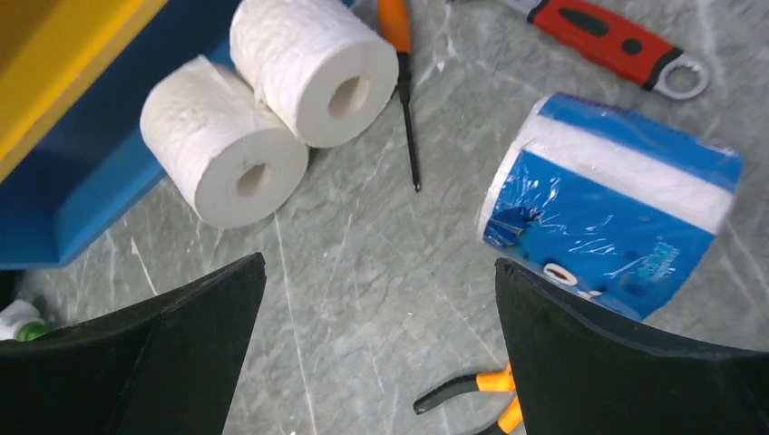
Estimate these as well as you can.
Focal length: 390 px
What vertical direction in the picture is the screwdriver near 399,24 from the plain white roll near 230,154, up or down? up
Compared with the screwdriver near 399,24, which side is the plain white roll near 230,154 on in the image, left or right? left
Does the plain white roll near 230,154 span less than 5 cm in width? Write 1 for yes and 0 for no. 0
